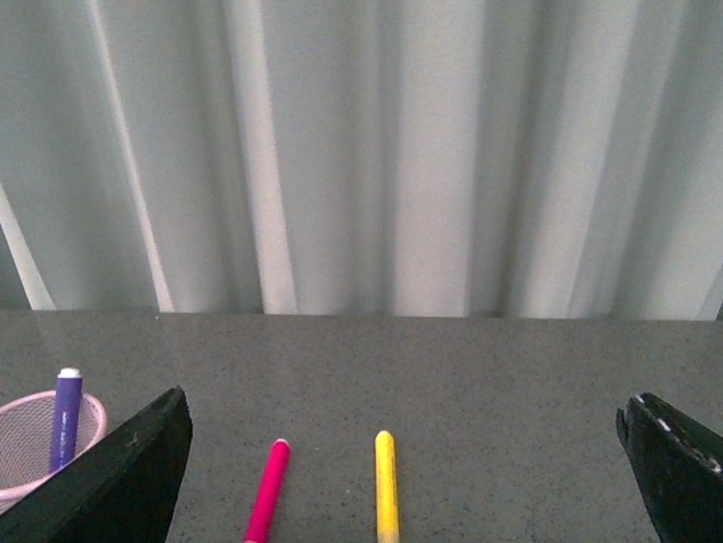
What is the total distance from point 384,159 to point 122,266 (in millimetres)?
371

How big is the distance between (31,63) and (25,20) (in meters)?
0.039

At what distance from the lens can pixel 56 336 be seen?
24.04 inches

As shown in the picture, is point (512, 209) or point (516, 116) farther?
point (512, 209)

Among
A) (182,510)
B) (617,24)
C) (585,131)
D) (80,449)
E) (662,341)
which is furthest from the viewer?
(662,341)

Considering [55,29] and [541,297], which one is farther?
[541,297]

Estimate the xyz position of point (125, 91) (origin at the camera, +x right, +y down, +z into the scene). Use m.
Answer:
(-0.228, -0.174, 0.510)

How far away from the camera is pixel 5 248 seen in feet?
2.153

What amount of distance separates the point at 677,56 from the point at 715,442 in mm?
559

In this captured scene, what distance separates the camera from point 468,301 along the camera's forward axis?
0.649 meters

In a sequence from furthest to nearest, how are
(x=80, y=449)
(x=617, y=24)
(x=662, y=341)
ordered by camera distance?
(x=662, y=341) → (x=617, y=24) → (x=80, y=449)

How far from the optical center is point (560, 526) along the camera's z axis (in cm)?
38.5

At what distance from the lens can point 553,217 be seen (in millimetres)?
588

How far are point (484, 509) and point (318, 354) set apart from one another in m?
0.246

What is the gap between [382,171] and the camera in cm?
60.3

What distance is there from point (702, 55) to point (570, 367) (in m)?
0.332

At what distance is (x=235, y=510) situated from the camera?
1.313ft

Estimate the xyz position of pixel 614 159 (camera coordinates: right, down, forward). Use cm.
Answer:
(26.2, -11.6, 55.3)

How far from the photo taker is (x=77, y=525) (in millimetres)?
65

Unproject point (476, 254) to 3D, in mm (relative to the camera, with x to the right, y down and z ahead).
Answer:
(136, -19, 630)

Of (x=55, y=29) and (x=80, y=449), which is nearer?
(x=80, y=449)

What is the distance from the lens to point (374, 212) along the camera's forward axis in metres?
0.631

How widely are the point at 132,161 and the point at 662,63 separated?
1.763ft
